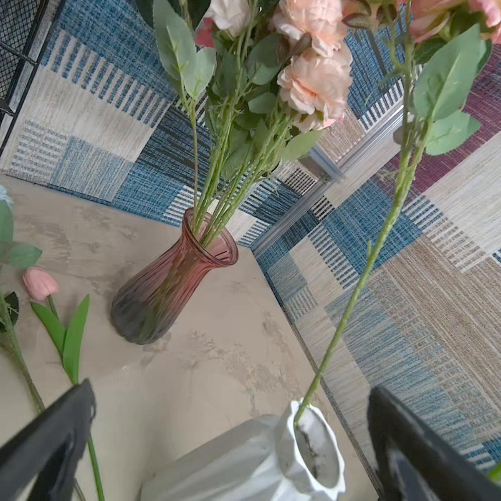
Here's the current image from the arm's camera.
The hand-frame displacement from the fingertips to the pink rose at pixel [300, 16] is 6.1 centimetres right, 14.5 centimetres up and 24.8 centimetres forward.
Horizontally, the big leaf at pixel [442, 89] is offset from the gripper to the right.
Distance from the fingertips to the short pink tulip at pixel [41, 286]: 38.7 centimetres.
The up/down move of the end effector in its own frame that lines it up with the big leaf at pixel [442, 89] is 8.9 centimetres up.
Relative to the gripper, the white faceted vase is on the right.
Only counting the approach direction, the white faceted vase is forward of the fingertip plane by 7.0 centimetres.
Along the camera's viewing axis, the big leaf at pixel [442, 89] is 19.2 centimetres out.
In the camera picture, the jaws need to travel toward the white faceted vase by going down.
